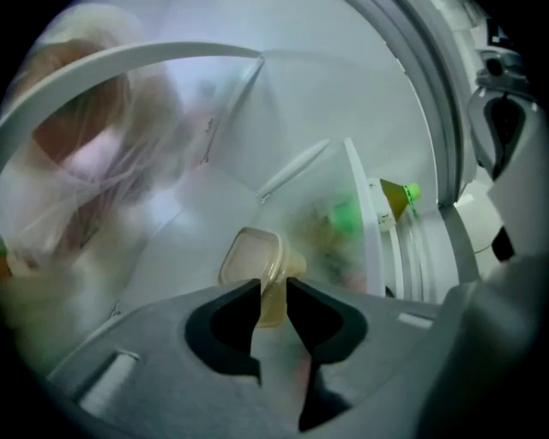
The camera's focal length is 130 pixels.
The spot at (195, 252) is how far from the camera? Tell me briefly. Approximately 24.3 cm.
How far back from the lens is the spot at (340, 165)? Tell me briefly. Roughly 23.5 cm from the viewpoint.
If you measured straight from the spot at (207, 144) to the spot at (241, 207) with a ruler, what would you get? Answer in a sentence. That's roughly 17.6 cm.
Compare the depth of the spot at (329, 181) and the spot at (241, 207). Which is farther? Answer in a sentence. My answer is the spot at (241, 207).
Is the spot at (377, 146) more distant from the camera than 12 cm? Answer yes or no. Yes.
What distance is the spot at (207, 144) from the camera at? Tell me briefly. About 24.7 cm from the camera.
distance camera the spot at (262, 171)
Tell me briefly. Roughly 30.5 cm from the viewpoint.
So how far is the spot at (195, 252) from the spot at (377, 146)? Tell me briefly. Around 41.8 cm.
